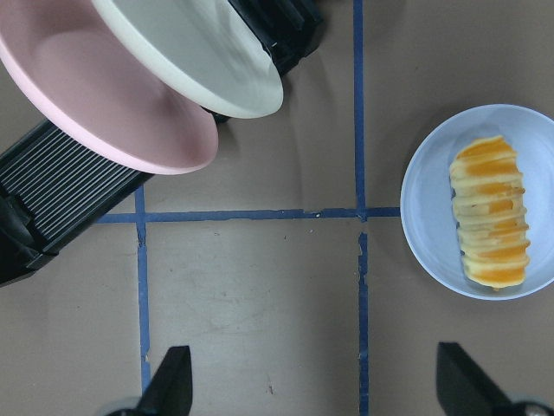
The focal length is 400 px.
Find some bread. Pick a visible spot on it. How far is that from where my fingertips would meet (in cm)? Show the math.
Where the fingertips would meet: at (310, 353), depth ≈ 16.0 cm
Bread: at (491, 213), depth ≈ 38.8 cm
Forward = object depth - fingertip depth = 38.8 - 16.0 = 22.8 cm
Right of the fingertips ≈ 19.2 cm
Down from the fingertips ≈ -5.2 cm
Total distance = √(forward² + right² + down²) = √(22.8² + 19.2² + (-5.2)²) = 30.3 cm
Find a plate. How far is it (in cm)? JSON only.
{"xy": [425, 200], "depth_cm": 42.8}
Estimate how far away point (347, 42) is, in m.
0.424
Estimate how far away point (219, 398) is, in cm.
44.5
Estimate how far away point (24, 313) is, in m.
0.440
